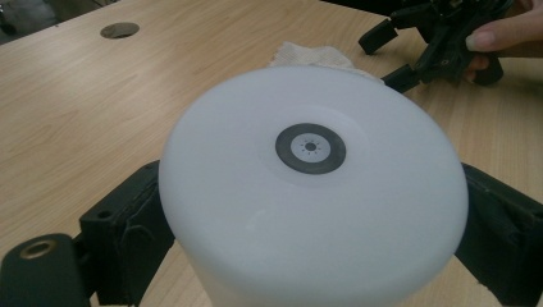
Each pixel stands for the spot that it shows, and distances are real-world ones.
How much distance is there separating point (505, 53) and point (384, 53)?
0.12m

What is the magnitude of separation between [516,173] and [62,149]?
0.38m

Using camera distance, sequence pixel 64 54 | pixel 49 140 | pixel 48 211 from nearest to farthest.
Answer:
1. pixel 48 211
2. pixel 49 140
3. pixel 64 54

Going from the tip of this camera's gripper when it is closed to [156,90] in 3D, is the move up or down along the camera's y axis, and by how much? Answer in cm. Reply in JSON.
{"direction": "up", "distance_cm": 7.2}

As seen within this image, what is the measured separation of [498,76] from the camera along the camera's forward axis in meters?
0.30

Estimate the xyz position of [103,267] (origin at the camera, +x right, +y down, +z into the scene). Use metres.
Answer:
(-0.037, 0.026, 0.062)

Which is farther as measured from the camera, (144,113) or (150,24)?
(150,24)

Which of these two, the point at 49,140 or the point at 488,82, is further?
the point at 488,82

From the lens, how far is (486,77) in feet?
0.97

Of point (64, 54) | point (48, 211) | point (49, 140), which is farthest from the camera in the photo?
point (64, 54)

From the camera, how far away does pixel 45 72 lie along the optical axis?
0.992 ft

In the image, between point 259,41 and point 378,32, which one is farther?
point 259,41

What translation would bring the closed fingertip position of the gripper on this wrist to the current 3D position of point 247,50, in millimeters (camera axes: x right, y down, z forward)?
(-39, -135, 234)

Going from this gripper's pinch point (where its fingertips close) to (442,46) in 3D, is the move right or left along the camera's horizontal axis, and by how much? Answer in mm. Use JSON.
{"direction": "right", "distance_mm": 148}

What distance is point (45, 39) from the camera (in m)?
0.35

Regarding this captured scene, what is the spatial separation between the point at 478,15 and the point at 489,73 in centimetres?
8.0

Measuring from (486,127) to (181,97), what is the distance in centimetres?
29.9

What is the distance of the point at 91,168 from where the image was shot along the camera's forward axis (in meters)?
0.22

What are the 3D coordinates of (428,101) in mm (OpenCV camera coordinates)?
(164, -53, 287)

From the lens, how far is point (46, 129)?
0.24 metres

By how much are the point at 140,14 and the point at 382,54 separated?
349mm

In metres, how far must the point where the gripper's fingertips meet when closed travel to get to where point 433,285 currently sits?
0.13

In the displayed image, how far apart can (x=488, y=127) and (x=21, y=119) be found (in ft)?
1.43

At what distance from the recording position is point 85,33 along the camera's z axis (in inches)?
14.34

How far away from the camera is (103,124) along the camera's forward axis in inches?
9.85

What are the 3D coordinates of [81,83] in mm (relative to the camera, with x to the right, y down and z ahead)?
(-199, -73, 290)

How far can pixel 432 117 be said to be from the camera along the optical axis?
272 millimetres
